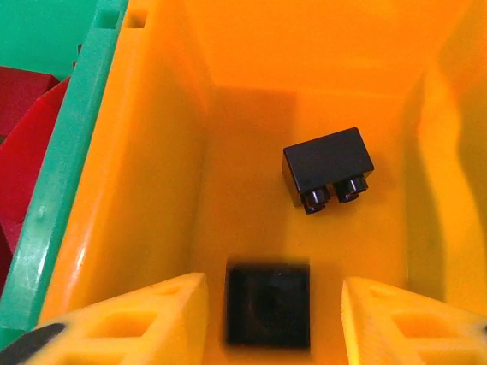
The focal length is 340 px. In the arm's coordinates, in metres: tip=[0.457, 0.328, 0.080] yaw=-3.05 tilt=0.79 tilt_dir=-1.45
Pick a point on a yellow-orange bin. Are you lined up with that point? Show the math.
Yellow-orange bin: pixel (250, 56)
Spot straight below the gripper: (279, 291)
Error right in the image ≈ -0.012 m
Error up in the image ≈ 0.098 m
Image right, in the arm's axes = (cos(yaw), sin(yaw)) = (cos(-3.05), sin(-3.05)) = (-0.996, -0.091)
Image up, in the arm's axes = (-sin(yaw), cos(yaw)) = (0.091, -0.996)
Move = error right × image right + error up × image up = -0.012 × (-0.996, -0.091) + 0.098 × (0.091, -0.996) = (0.021, -0.097) m
Target = tip + move = (0.457, 0.328) + (0.021, -0.097) = (0.478, 0.231) m
Distance to move = √(0.021² + (-0.097)²) = 0.099 m
Lined up (within 0.02 m)? 0.099 ≥ 0.02, so no
